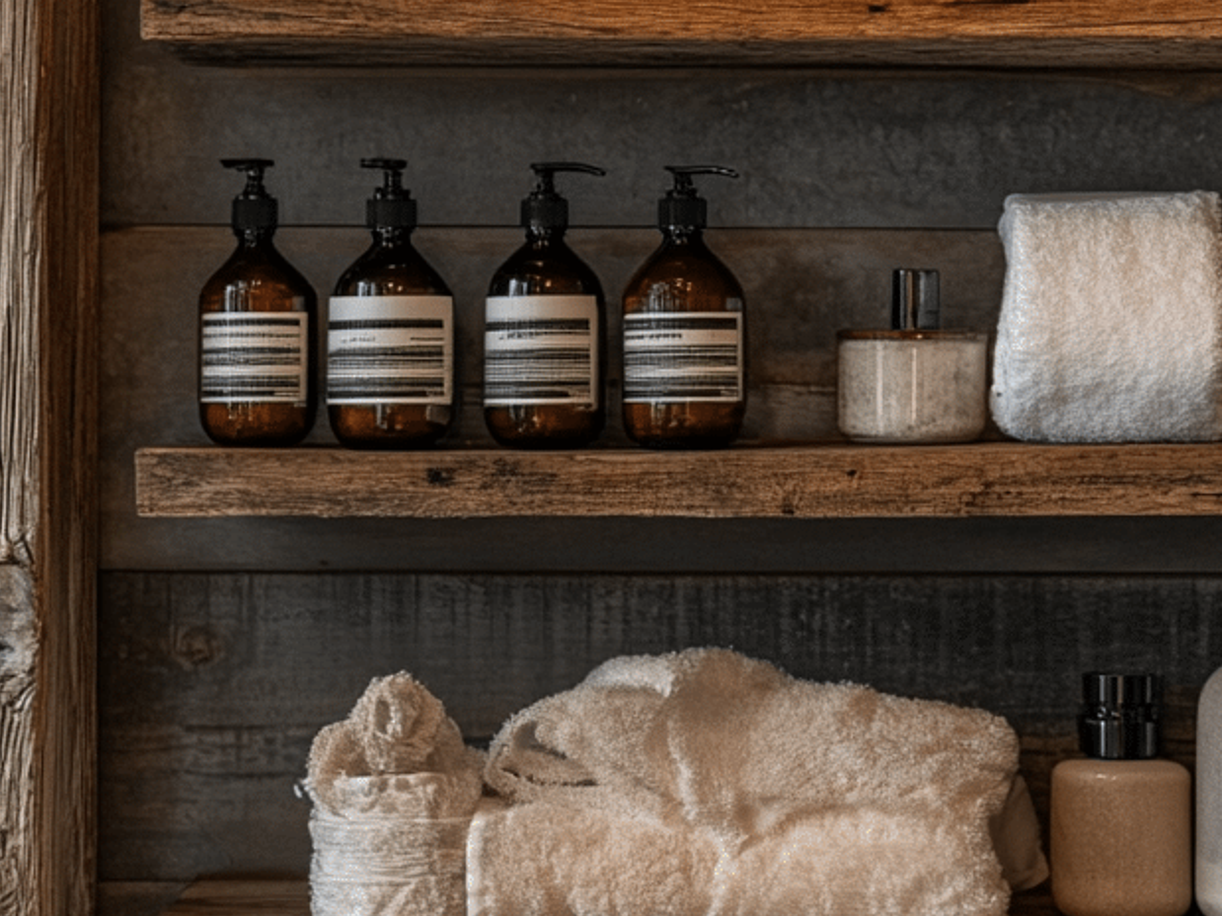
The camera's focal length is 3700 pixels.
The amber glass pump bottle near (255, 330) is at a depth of two hundred thirty-five centimetres.
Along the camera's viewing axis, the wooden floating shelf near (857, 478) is two hundred thirty centimetres out.
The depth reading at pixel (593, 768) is two hundred thirty centimetres.
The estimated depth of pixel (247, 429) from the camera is two hundred thirty-six centimetres.
